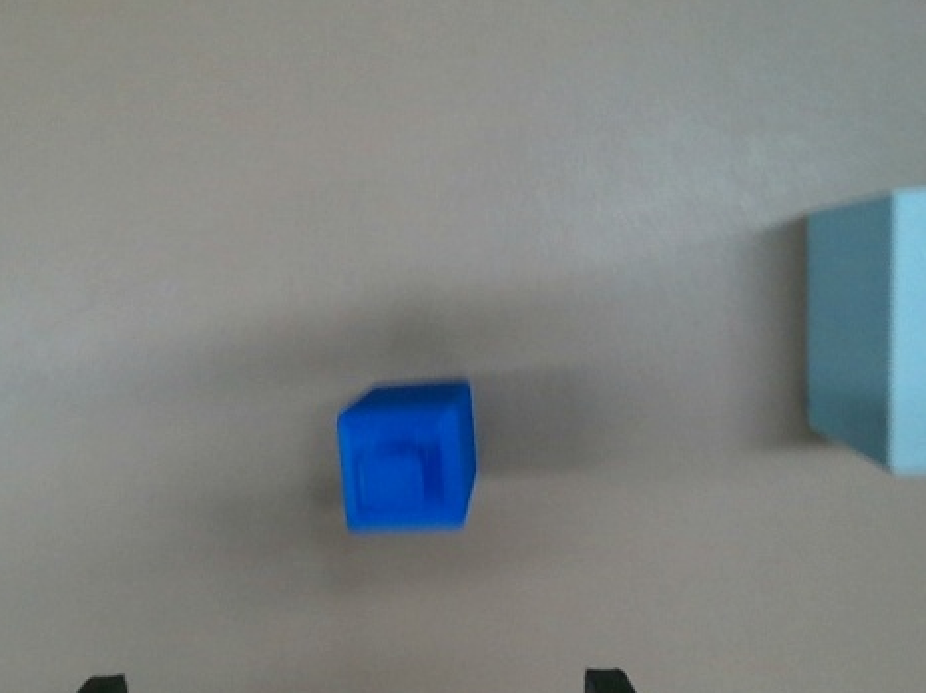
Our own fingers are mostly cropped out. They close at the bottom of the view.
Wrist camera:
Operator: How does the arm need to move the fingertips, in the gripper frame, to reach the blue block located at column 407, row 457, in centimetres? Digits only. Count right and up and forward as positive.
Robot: 0.7, 1.8, 12.6
